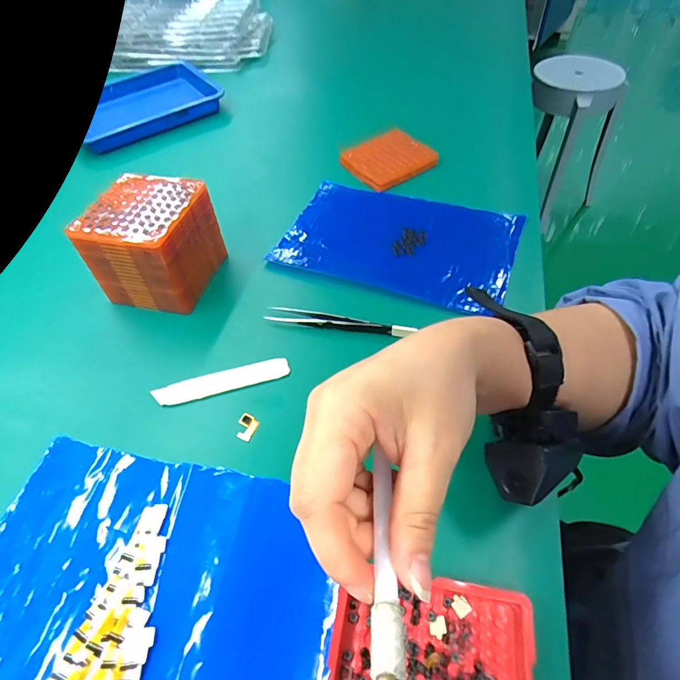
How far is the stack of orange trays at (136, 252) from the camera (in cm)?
37.1
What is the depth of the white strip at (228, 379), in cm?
32.2
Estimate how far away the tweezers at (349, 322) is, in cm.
34.8
